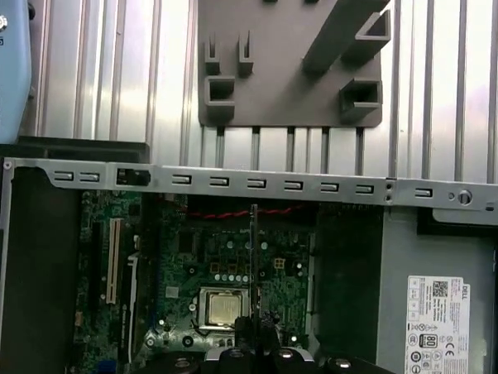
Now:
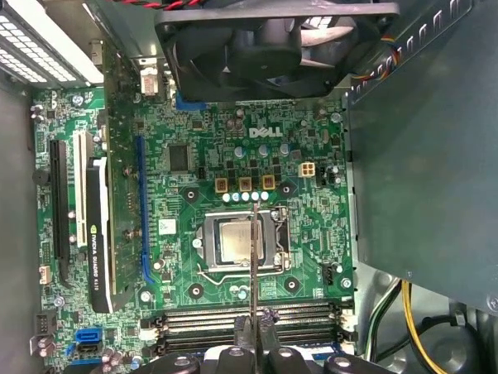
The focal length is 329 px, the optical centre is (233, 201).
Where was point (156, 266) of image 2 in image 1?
[161, 320]
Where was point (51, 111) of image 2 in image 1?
[96, 198]
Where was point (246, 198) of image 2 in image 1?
[231, 278]
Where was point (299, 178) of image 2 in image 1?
[273, 267]
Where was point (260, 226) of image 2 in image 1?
[240, 300]
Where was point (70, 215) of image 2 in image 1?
[103, 279]
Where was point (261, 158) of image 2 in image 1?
[246, 249]
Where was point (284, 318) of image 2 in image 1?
hidden
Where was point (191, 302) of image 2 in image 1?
[183, 349]
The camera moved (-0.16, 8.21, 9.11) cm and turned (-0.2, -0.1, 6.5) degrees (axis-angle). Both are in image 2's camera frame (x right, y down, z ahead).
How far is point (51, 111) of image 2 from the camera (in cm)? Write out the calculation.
Match in image 1: (96, 198)
Lens distortion: small
Corrected for the turn = (96, 198) rotated by (0.2, 0.1, -6.5) degrees = (97, 212)
Shift in y = 212 − 111 = 101 px
Pixels from centre = 212 − 201 = 11 px
Depth = (focal length × move down − pixels from centre × move ahead) / shift = (329 × 8.21 − 11 × 9.11) / 101 = (2701.09 − 100.21) / 101 = 2600.88 / 101 = 25.8 cm
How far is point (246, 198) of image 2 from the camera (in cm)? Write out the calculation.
Match in image 1: (231, 278)
Lens distortion: small
Corrected for the turn = (231, 278) rotated by (0.2, 0.1, -6.5) degrees = (240, 276)
Shift in y = 276 − 198 = 78 px
Pixels from centre = 276 − 201 = 75 px
Depth = (focal length × move down − pixels from centre × move ahead) / shift = (329 × 8.21 − 75 × 9.11) / 78 = (2701.09 − 683.25) / 78 = 2017.84 / 78 = 25.9 cm
